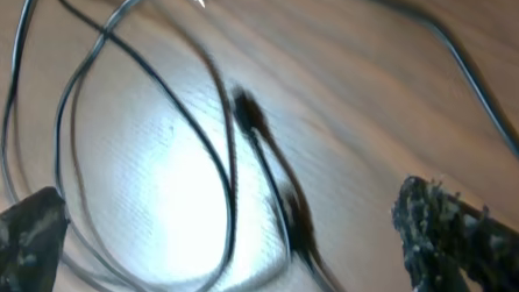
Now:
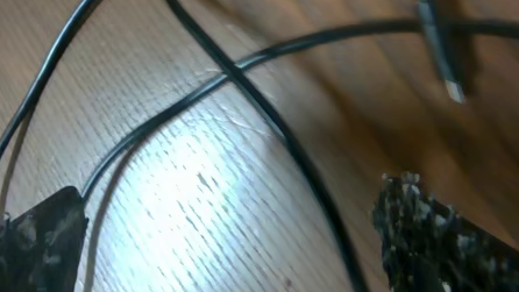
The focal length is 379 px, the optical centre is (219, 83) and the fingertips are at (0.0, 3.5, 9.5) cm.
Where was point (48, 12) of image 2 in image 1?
[6, 34]
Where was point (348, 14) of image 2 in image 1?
out of view
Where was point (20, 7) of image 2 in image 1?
out of view
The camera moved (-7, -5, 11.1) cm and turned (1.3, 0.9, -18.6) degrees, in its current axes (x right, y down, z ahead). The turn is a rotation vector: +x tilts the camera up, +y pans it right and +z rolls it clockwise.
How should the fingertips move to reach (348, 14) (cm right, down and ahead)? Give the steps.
Same point in image 1: out of view, so can't triangulate
Estimated depth ≈ 13.3 cm
Right of the camera = (x − centre x) × depth / focal length = (348 − 219) × 13.3 / 379 = 4.5 cm
Down from the camera = (y − centre y) × depth / focal length = (14 − 83) × 13.3 / 379 = -2.4 cm
From the fingertips = (right, down, depth) − fingertips = (4.5, -2.4, 13.3) − (0.0, 3.5, 9.5) = (4.5, -5.9, 3.8) cm
Between the fingers? no
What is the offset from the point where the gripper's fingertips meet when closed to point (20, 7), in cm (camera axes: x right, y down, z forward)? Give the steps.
Same point in image 1: out of view, so can't triangulate
Estimated depth ≈ 19.4 cm
Right of the camera = (x − centre x) × depth / focal length = (20 − 219) × 19.4 / 379 = -10.2 cm
Down from the camera = (y − centre y) × depth / focal length = (7 − 83) × 19.4 / 379 = -3.9 cm
From the fingertips = (right, down, depth) − fingertips = (-10.2, -3.9, 19.4) − (0.0, 3.5, 9.5) = (-10.2, -7.4, 9.9) cm
Between the fingers? no
